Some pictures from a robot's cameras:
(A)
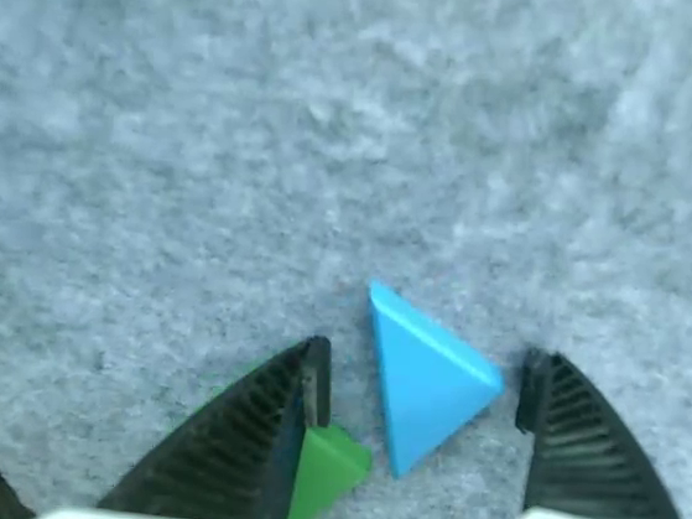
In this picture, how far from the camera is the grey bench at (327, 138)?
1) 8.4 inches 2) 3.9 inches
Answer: 2
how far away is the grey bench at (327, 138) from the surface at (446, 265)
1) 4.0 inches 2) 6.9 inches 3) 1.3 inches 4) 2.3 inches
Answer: 3
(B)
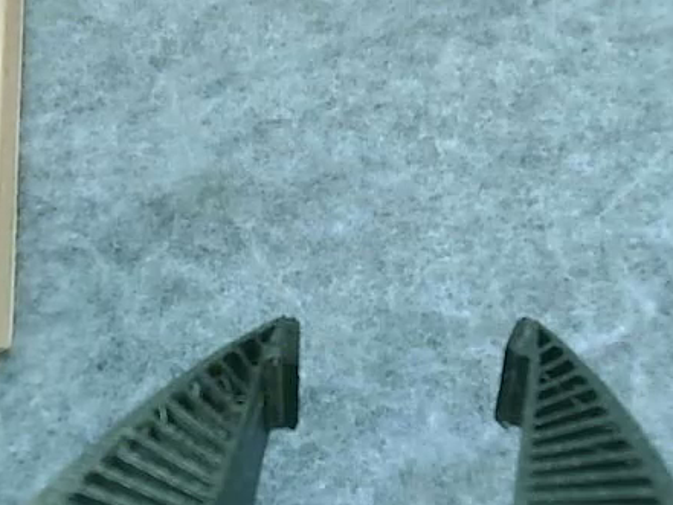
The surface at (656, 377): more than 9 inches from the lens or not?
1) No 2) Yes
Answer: 1
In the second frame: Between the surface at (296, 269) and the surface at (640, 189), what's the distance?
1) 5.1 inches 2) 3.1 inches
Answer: 2
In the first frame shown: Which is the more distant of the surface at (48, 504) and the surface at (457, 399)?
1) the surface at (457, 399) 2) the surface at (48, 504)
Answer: 2
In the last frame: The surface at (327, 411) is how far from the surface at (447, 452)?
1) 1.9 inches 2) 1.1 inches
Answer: 2
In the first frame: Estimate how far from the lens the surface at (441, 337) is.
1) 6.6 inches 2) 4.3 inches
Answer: 2
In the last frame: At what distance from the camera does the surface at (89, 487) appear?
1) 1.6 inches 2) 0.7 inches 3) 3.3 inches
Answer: 3
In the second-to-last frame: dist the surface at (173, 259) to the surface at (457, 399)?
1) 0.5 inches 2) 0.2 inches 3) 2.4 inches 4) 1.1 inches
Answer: 3
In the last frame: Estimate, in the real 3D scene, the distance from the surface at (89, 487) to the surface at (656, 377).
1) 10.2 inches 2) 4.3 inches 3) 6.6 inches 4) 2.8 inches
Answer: 2
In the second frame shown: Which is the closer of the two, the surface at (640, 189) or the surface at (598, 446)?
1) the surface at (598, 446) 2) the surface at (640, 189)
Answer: 1
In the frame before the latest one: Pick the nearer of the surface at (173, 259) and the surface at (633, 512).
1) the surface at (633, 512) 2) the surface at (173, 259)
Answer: 1
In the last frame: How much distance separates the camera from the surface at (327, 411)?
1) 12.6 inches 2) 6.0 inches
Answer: 2
